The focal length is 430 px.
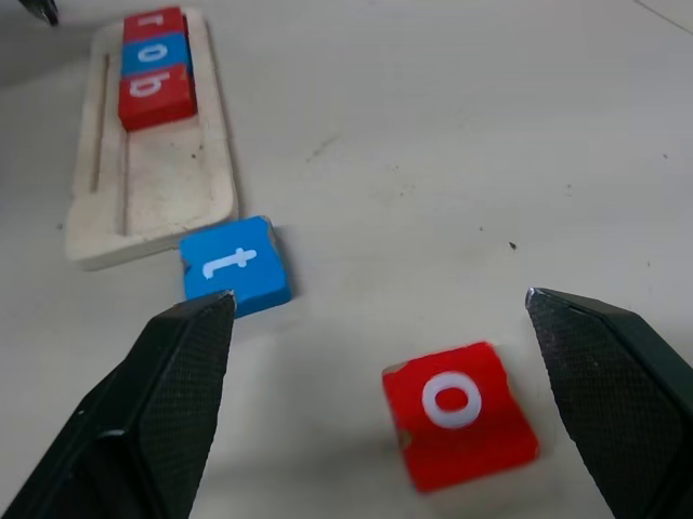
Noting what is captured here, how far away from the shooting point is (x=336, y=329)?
12.0 cm

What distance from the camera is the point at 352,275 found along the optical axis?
130 millimetres

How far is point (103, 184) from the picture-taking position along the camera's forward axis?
0.162m

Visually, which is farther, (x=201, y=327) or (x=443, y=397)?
(x=443, y=397)

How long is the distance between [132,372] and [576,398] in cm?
7.8

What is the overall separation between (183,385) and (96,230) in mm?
102

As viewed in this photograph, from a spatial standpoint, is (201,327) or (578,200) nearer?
(201,327)

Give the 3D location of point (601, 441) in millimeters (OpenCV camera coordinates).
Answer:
(46, 32, 74)

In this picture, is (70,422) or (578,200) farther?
(578,200)

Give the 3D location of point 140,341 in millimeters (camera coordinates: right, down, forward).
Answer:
(-33, 13, 70)

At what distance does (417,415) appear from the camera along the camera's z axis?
10.0cm

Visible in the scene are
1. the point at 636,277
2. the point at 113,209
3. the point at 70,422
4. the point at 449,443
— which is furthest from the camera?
the point at 113,209

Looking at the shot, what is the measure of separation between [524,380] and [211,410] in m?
0.074

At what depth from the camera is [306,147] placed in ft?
0.543

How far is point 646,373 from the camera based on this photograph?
0.064m

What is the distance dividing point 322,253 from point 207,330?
2.37 inches

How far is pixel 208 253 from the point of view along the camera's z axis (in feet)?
0.423

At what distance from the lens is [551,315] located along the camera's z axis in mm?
88

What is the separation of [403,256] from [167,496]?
90 millimetres

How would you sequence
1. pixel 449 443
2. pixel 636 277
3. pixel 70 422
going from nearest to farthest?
pixel 70 422, pixel 449 443, pixel 636 277

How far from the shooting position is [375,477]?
0.319ft

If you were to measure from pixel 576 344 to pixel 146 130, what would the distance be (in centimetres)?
17.8

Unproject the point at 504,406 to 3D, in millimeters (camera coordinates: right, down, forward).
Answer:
(38, 34, 99)
